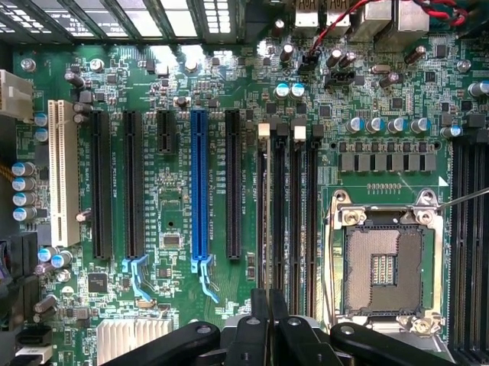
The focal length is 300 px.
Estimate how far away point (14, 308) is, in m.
0.169
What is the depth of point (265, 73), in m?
0.188
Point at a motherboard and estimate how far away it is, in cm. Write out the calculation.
Pixel: (192, 177)
Opposite edges: (14, 201), (450, 192)
Apparent span = sqrt((450 - 14)^2 + (201 - 192)^2) = 436 px
True span ≈ 27.1 cm
Distance = focal length * true span / apparent span = 300 * 27.1 / 436 = 18.6 cm
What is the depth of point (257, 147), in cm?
18.9
